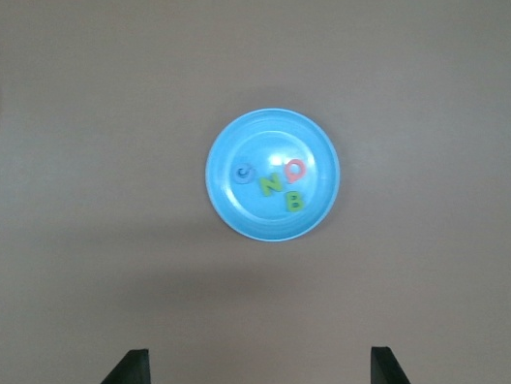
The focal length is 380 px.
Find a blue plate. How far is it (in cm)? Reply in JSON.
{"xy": [273, 173], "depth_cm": 57.5}
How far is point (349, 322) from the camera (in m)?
0.60
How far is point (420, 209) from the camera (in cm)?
58.1
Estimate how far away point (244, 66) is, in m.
0.57
